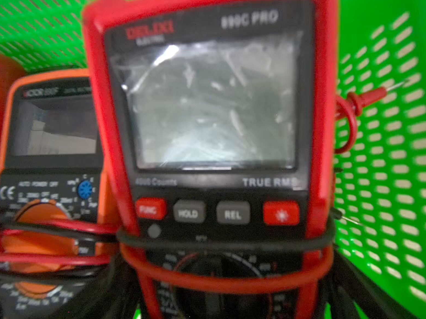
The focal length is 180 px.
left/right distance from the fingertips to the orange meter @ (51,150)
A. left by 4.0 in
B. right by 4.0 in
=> A
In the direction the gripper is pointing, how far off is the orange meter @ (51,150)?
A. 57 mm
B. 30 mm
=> B
